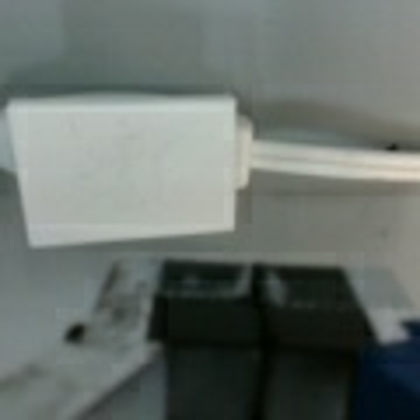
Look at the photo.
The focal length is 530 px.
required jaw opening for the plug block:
1 inch.
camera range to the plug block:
4 inches.
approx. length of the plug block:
2 inches.
